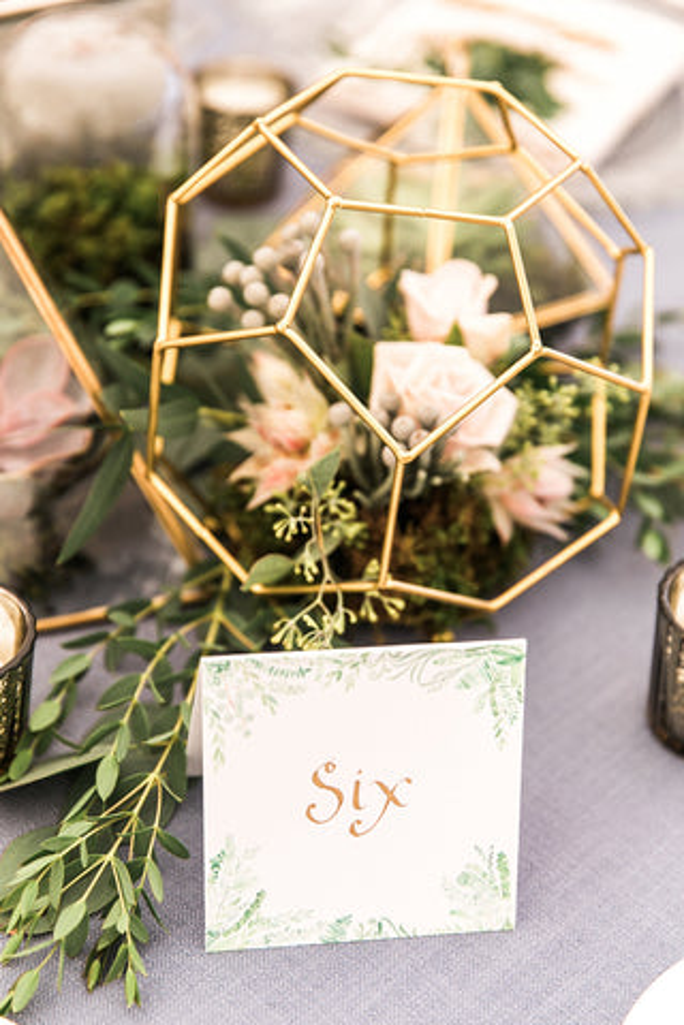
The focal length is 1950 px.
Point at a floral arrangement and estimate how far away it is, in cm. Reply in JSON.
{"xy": [409, 400], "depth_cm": 64.9}
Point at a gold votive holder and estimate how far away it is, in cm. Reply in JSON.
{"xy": [234, 116], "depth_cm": 92.9}
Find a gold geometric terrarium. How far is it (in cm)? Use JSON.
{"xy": [426, 225], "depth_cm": 82.1}
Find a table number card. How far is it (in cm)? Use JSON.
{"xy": [360, 795], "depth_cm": 61.9}
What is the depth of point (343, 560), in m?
0.693
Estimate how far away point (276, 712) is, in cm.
60.9
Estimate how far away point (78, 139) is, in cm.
85.6
